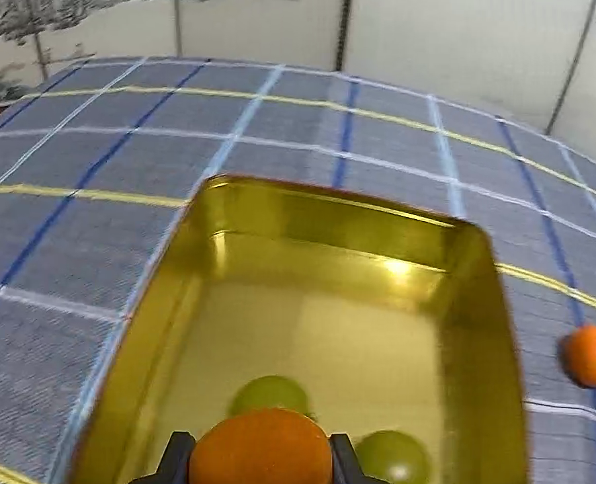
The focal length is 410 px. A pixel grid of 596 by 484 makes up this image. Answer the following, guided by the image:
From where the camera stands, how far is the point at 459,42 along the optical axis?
0.757 m

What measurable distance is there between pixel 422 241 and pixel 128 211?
211mm

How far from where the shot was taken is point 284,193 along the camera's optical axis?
0.250m

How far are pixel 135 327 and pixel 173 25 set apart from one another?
1.097 metres

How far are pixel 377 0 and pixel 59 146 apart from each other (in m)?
0.676

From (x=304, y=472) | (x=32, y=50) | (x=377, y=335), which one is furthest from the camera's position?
(x=32, y=50)

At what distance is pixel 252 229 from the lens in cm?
27.2

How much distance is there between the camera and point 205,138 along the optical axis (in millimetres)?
380

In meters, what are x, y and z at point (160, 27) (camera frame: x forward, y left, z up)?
(1.017, 0.360, 0.628)

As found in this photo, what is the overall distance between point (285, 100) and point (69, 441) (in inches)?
16.06

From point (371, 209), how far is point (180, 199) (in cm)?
14.6

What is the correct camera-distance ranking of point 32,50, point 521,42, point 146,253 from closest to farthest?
point 146,253
point 521,42
point 32,50

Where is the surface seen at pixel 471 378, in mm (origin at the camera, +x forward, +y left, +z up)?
(214, -102, -74)

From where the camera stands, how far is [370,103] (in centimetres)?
48.2

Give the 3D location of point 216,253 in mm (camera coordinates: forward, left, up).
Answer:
(263, 52, -7)

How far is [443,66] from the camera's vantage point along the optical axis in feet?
2.640

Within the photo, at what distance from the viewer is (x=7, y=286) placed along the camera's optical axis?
0.761 feet

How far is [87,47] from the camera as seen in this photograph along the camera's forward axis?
1.064 meters

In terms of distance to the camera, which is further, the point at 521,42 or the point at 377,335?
the point at 521,42

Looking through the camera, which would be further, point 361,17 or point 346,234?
point 361,17

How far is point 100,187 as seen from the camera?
0.316m

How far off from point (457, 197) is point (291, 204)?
0.178m

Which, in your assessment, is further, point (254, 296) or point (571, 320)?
point (571, 320)
